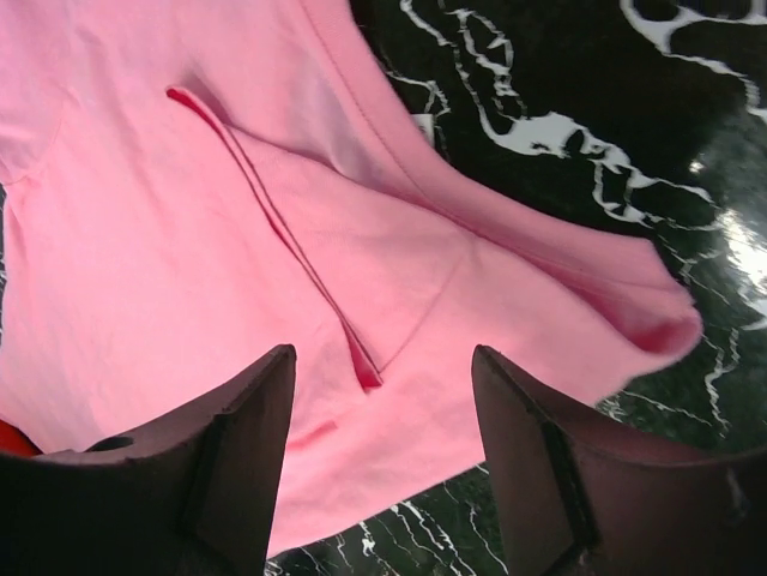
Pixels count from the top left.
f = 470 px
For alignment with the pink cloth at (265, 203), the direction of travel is left.
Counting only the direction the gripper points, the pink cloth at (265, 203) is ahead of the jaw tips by 0.101 m.
